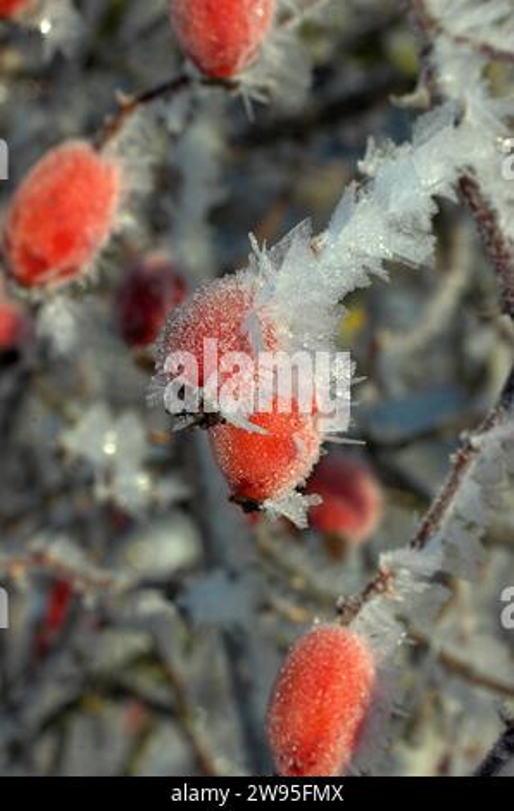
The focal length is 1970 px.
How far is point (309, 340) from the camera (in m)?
0.216
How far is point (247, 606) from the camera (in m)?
0.351
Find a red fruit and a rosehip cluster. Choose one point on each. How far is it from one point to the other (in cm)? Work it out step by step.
Red fruit: at (321, 703), depth ≈ 23.7 cm
Rosehip cluster: at (275, 427), depth ≈ 21.7 cm
Offset in the image plane ≈ 3.4 cm
Depth offset = 23.7 - 21.7 = 2.0 cm
Total distance = √(offset in the image plane² + depth offset²) = √(3.4² + 2.0²) = 3.9 cm
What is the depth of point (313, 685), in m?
0.238
